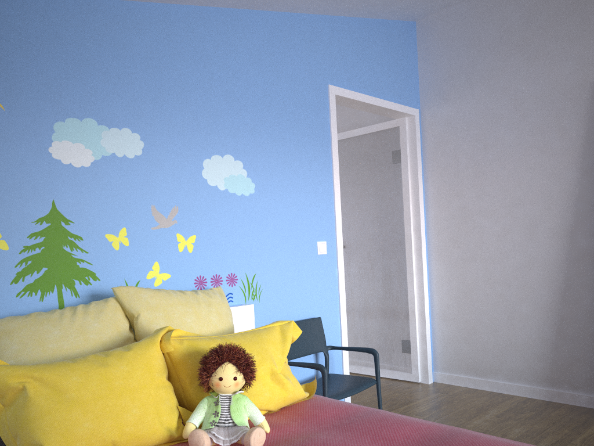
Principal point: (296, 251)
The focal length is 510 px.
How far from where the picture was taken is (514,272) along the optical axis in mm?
3542

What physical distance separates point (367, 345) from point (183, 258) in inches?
89.4

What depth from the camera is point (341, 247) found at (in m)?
3.31

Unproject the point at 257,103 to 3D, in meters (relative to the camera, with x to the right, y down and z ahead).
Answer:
(-0.22, -0.83, 2.88)

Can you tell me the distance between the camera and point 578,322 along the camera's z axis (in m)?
3.26

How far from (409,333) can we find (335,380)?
1329mm

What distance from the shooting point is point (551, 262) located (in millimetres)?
3367

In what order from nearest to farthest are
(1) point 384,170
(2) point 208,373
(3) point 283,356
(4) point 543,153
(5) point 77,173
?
1. (2) point 208,373
2. (3) point 283,356
3. (5) point 77,173
4. (4) point 543,153
5. (1) point 384,170

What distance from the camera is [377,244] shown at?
422cm

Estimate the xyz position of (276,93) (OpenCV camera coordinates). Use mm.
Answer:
(-119, -915, 2977)

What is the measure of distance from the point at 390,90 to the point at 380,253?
4.17 feet

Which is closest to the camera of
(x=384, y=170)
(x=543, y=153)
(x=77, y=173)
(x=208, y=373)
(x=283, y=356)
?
(x=208, y=373)

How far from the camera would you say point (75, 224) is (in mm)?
2159

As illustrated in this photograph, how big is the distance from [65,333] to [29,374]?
33 cm

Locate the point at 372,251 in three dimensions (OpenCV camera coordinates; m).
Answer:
(0.62, 0.00, 4.26)

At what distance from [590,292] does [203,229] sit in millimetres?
2412

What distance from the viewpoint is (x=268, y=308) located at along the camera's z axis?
9.45 ft

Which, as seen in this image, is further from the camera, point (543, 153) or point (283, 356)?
point (543, 153)

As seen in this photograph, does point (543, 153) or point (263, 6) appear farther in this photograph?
point (543, 153)

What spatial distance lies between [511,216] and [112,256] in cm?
264

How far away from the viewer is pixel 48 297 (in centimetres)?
207

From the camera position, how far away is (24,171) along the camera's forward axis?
2028mm

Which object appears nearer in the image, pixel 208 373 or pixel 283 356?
pixel 208 373
